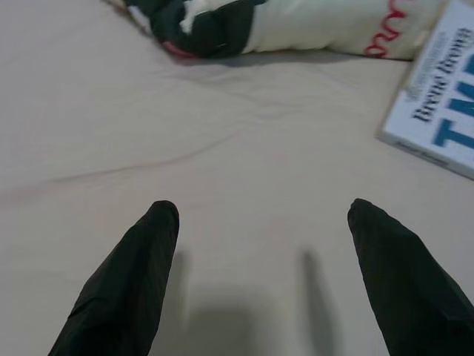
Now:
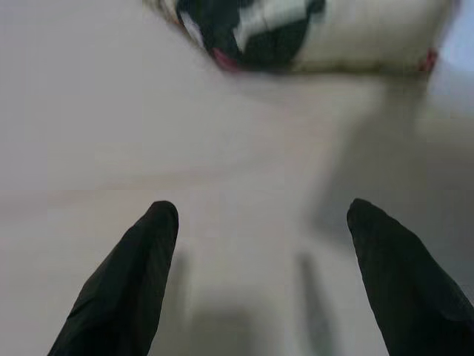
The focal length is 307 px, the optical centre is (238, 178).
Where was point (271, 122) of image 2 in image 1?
[222, 105]
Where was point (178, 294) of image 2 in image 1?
hidden
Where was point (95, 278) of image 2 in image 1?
on the gripper
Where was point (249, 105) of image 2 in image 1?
[200, 90]
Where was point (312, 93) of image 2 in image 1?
[262, 74]
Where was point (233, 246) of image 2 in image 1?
hidden
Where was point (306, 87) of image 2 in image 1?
[257, 69]
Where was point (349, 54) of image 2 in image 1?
[297, 33]
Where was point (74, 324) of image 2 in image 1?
on the gripper
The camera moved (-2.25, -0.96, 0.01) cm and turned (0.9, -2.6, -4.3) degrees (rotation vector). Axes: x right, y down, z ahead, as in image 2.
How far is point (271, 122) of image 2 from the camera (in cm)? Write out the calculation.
Match in image 1: (222, 105)
Lens distortion: small
With the camera's turn undone = (222, 105) rotated by (-0.9, 2.6, 4.3) degrees = (241, 110)
Shift in x = 241 - 271 = -30 px
Pixels from centre = 241 - 238 = 3 px
Depth = (focal length · move right - pixels from centre · move ahead) / shift = (307 · (-2.25) - 3 · 0.01) / (-30) = (-690.75 - 0.03) / (-30) = -690.78 / (-30) = 23.0 cm
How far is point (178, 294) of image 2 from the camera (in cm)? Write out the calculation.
Match in image 1: hidden, so can't triangulate
Depth ≈ 15.6 cm
